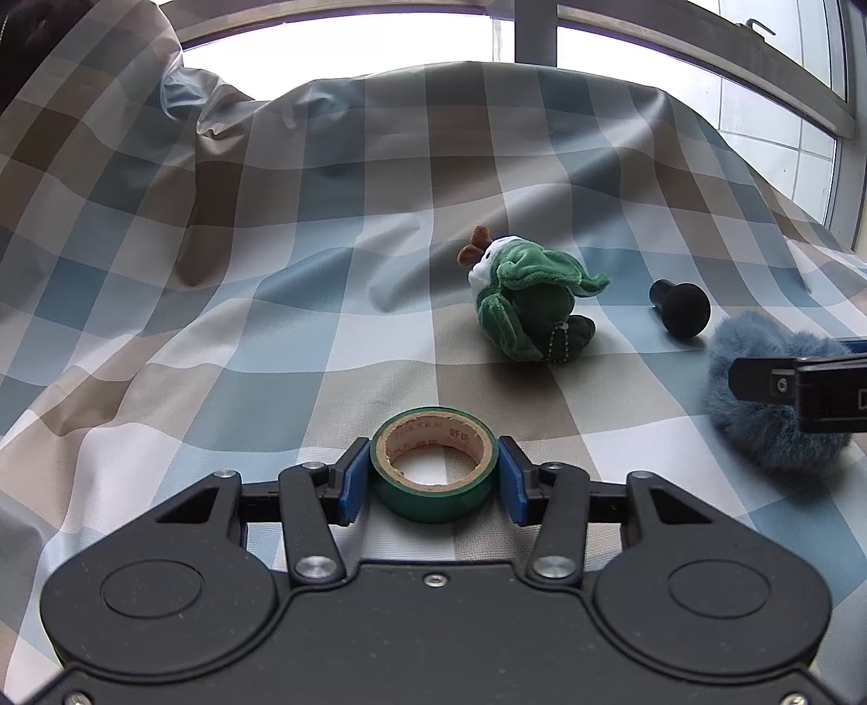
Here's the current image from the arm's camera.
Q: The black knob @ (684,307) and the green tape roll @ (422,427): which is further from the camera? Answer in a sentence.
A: Of the black knob @ (684,307) and the green tape roll @ (422,427), the one sitting further away is the black knob.
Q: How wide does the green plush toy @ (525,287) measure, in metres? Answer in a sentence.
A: The true width of the green plush toy @ (525,287) is 0.080 m.
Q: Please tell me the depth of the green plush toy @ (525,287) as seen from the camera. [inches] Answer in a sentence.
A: The green plush toy @ (525,287) sits 8.0 in from the camera.
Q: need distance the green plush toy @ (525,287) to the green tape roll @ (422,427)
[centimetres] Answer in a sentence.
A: In the real scene, the green plush toy @ (525,287) and the green tape roll @ (422,427) are separated by 9.4 cm, point to point.
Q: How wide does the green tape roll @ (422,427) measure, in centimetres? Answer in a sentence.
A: Edge to edge, the green tape roll @ (422,427) spans 4.2 cm.
